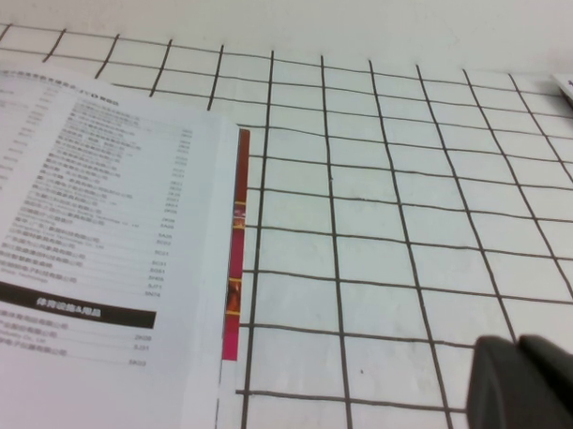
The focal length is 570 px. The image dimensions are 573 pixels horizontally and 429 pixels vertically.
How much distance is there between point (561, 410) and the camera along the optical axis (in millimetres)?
85

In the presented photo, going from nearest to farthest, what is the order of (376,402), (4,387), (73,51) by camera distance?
1. (4,387)
2. (376,402)
3. (73,51)

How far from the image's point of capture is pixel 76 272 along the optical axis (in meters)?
0.294

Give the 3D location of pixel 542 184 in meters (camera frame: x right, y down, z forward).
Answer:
(0.201, -0.024, 0.450)

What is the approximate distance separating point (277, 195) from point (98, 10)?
28.0 centimetres

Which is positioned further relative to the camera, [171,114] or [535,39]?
[535,39]

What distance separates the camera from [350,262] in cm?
35.4

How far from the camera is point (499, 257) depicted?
377 mm

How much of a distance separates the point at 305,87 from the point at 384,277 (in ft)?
0.767

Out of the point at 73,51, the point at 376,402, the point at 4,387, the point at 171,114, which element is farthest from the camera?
the point at 73,51

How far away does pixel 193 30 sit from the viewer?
0.548 metres

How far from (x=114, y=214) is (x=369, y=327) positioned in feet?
0.525

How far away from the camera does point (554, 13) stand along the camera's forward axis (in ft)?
1.792

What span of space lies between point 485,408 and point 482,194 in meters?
0.346

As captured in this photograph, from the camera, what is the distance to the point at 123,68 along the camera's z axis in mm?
500

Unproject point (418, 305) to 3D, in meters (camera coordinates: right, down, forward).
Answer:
(0.078, 0.054, 0.334)

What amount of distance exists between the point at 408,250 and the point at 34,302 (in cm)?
22.2

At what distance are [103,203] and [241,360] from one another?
0.419 feet

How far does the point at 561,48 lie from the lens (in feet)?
1.874

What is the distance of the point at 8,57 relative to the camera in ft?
1.603

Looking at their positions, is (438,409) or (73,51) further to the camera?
(73,51)

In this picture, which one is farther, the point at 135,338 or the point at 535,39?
the point at 535,39

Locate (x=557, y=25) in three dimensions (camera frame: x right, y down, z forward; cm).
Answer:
(26.1, -18.2, 55.5)
